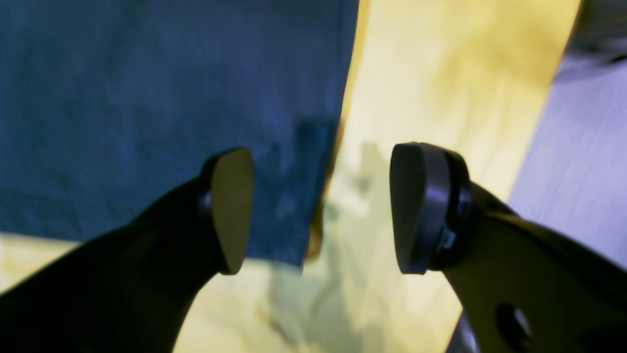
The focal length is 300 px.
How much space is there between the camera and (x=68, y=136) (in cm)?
19.9

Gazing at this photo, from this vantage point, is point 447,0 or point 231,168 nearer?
point 231,168

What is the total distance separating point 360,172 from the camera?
0.219m

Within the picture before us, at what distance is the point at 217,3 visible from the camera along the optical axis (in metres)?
0.185

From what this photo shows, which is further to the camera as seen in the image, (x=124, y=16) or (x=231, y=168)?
(x=124, y=16)

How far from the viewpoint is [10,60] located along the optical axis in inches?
7.47

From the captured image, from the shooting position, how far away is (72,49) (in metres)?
0.190

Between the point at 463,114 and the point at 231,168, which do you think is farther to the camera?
the point at 463,114

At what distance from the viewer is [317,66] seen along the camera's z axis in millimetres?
200

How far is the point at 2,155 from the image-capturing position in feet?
0.655

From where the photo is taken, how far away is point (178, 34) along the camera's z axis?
0.190 m

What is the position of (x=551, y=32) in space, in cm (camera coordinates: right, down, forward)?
(17.1, -10.3, 20.9)

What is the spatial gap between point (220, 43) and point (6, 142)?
0.148 meters

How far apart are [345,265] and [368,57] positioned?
6.02 inches

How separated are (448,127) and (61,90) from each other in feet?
0.837

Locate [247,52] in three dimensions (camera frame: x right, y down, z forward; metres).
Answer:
(-0.041, -0.077, 0.193)

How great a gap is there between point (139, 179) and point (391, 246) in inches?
7.31

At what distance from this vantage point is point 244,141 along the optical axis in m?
0.206

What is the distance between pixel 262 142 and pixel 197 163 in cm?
4.5

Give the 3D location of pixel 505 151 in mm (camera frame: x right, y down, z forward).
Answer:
(147, -20, 225)

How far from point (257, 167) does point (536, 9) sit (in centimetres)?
22.3
